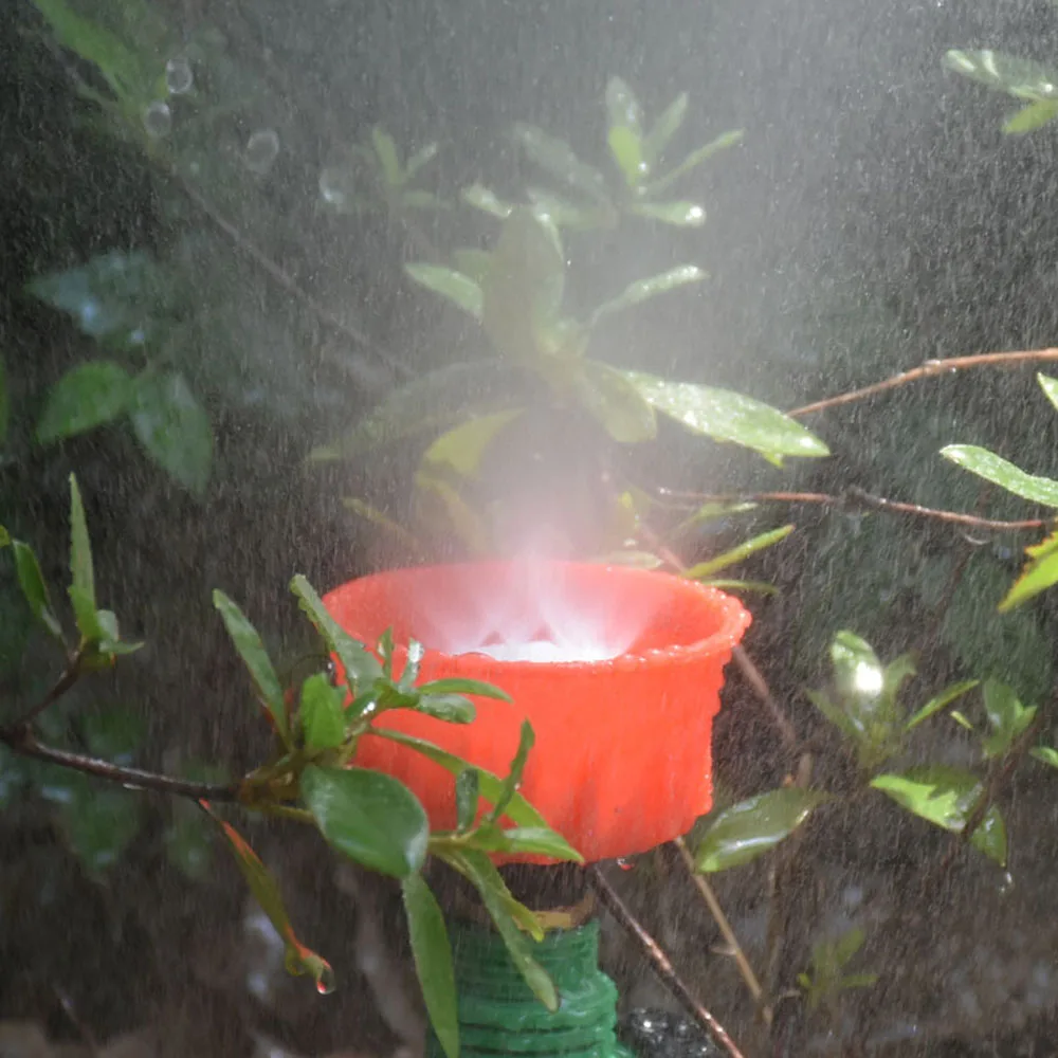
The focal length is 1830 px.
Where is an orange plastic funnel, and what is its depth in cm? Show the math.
Pixel: (568, 686)
Opposite edges: (324, 600), (711, 746)
Apparent size = √((711 - 324)² + (746 - 600)²) = 414 px
Physical size ≈ 5.8 cm
Distance = focal length · physical size / apparent size = 1830 · 5.8 / 414 = 25.6 cm
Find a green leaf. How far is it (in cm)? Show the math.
Pixel: (728, 416)
Opposite edges: (622, 371), (827, 454)
Apparent size = √((827 - 622)² + (454 - 371)²) = 221 px
Physical size ≈ 3.5 cm
Distance = focal length · physical size / apparent size = 1830 · 3.5 / 221 = 29.0 cm
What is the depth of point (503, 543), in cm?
31.8
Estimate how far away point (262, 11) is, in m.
0.36
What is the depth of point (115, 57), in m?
0.31
